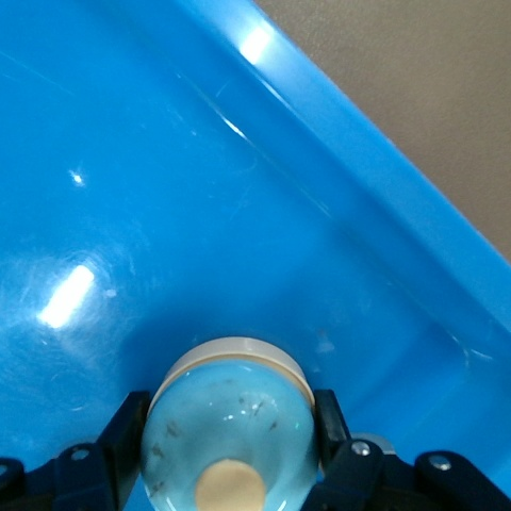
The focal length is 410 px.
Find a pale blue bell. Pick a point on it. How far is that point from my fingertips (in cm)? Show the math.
Where the fingertips would meet: at (231, 407), depth ≈ 16.4 cm
Pale blue bell: at (230, 422), depth ≈ 12.2 cm
Ahead = object depth − fingertip depth = 12.2 − 16.4 = -4.2 cm
Right of the fingertips ≈ 0.3 cm
Down from the fingertips ≈ -1.1 cm
Total distance = √(ahead² + right² + down²) = √((-4.2)² + 0.3² + (-1.1)²) = 4.4 cm
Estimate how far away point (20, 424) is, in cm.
15.3
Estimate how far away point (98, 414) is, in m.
0.155
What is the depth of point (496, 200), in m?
0.150
